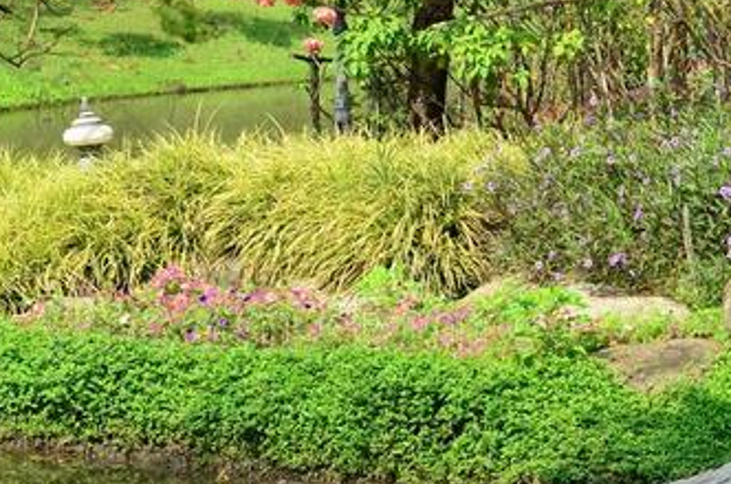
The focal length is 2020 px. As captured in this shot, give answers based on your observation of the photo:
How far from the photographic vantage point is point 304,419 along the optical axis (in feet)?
36.4

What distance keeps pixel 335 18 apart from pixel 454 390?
646 cm

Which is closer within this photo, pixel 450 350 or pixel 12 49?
pixel 450 350

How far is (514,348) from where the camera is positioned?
11.2 metres

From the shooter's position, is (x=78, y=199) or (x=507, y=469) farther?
(x=78, y=199)

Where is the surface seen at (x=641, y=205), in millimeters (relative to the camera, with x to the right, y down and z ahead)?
(1695, -222, 12498)

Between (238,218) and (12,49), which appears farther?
(12,49)

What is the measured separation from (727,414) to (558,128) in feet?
12.5

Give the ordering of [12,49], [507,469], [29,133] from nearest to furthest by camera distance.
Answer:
[507,469], [29,133], [12,49]

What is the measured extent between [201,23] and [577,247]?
30.7 ft

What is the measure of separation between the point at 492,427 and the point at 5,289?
426 cm

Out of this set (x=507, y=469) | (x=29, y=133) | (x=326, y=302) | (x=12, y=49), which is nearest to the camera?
(x=507, y=469)

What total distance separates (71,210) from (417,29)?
402cm

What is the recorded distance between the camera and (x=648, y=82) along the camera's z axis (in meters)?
14.7

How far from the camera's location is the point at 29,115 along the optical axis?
31.9m

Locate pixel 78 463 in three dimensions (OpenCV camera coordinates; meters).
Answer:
(-1.67, 1.28, 11.66)

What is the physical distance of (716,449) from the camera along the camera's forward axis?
10032mm

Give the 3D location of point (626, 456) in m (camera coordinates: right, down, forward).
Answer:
(1.30, 1.07, 10.10)

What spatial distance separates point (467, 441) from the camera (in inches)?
418

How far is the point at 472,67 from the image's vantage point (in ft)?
49.8

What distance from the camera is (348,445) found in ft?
35.6

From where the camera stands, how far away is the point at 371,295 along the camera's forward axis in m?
12.5

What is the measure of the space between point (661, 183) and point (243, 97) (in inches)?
829
